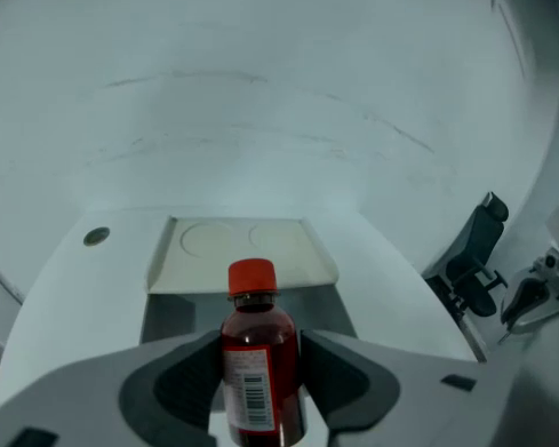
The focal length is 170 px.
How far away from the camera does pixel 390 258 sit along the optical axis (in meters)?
0.382

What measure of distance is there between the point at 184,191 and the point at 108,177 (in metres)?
0.177

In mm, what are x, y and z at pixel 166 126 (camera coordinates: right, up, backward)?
(-207, 193, -272)

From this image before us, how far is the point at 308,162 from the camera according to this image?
41.7 cm

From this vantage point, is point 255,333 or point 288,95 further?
point 288,95

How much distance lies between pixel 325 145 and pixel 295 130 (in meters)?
0.085

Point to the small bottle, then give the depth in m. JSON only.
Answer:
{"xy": [261, 357], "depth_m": 0.067}

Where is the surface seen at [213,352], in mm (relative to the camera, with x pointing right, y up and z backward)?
(-32, -63, -66)

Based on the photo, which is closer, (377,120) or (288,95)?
(288,95)

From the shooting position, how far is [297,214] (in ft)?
1.420

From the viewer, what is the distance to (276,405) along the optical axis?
2.20 inches

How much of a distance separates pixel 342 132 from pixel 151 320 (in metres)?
0.513

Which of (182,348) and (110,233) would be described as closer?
(182,348)

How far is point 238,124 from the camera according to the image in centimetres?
32.0

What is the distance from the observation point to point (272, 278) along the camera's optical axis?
0.096 m

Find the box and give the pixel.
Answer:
[241, 250]

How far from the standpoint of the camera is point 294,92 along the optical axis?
316mm

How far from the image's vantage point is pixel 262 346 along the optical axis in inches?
2.74

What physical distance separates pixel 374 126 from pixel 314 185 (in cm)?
22.5
